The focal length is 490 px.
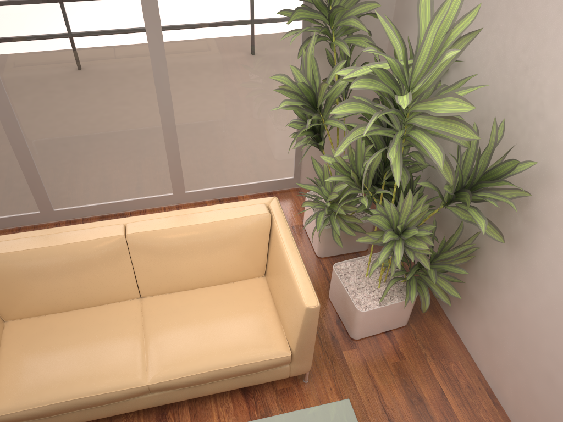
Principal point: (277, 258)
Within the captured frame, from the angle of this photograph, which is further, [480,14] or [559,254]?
[480,14]

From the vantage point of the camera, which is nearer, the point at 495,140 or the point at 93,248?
the point at 495,140

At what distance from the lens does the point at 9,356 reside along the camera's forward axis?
100 inches

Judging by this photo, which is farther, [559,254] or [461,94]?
[559,254]

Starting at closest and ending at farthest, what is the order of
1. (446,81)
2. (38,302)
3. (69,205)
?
1. (38,302)
2. (446,81)
3. (69,205)

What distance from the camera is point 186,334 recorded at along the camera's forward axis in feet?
8.70

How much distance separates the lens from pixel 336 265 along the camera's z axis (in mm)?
3224

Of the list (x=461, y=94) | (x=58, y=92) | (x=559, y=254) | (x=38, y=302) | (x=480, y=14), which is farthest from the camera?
(x=58, y=92)

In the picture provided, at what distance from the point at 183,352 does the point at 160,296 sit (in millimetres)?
441

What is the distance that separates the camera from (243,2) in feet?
9.98

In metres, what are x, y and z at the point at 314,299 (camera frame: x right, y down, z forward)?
(0.18, 0.20, 2.37)

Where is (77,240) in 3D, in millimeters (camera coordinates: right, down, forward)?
(-1056, -93, 2553)

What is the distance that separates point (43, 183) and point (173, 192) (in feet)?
3.12

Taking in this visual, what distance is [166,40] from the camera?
309 cm

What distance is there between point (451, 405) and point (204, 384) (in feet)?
4.75

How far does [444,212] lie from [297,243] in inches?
44.8

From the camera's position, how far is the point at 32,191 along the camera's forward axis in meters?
3.61

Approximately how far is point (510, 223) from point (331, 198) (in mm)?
1021

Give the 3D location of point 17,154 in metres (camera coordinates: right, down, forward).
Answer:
(-1.81, -0.72, 3.37)

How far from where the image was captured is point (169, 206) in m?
4.03

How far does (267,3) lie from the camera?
308 cm

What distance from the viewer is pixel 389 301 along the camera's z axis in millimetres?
3022

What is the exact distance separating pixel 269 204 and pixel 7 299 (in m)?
1.52
